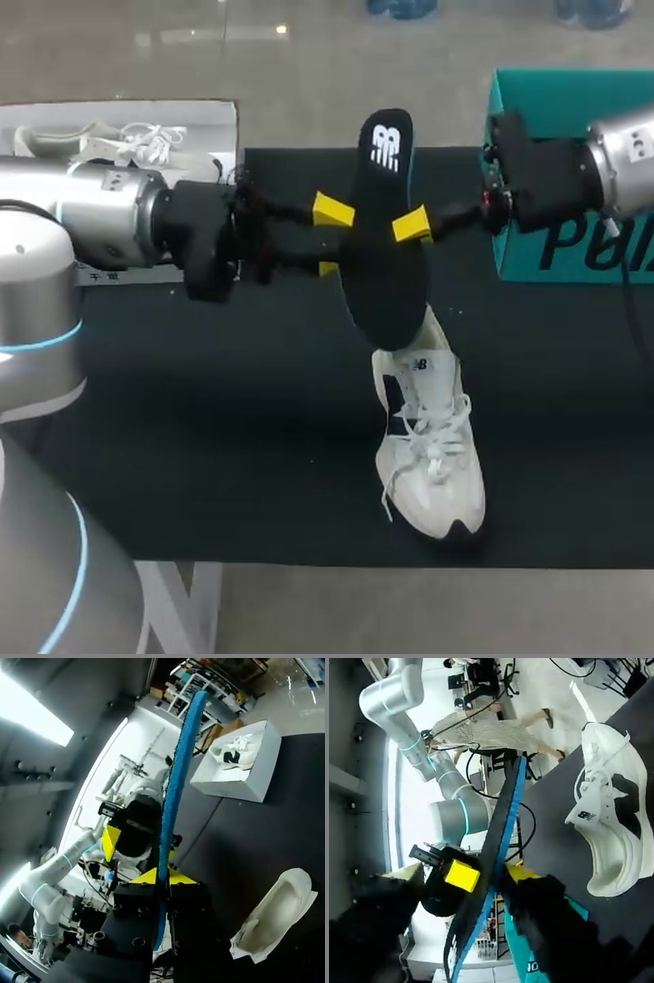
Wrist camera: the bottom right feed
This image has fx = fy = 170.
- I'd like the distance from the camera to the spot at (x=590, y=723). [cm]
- 23.7 centimetres
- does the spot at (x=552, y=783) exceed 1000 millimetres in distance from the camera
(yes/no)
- no
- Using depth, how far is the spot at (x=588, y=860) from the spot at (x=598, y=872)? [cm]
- 17.5 centimetres
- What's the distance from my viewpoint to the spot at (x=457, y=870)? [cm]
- 15.5 centimetres
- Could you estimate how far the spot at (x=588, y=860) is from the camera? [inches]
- 14.8 inches
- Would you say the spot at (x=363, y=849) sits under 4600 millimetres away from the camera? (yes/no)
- yes
